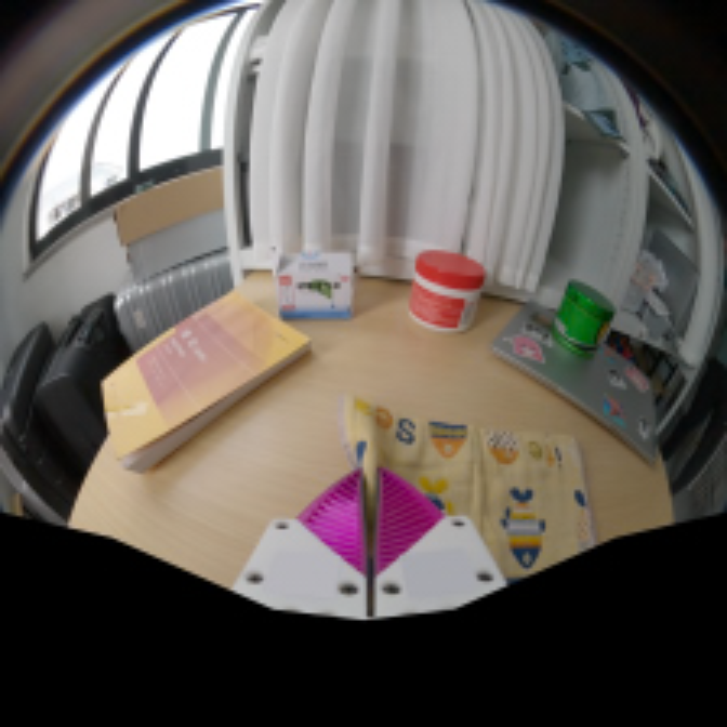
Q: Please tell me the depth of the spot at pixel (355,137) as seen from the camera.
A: Roughly 12.5 inches
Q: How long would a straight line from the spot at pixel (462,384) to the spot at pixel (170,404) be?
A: Roughly 12.0 inches
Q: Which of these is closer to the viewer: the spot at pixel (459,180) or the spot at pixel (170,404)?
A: The spot at pixel (170,404)
